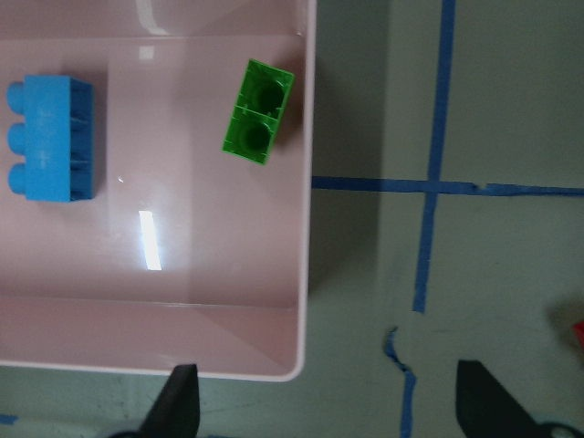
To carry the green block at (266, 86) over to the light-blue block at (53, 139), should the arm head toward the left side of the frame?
yes
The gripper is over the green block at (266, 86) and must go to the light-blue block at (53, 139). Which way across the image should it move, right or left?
left
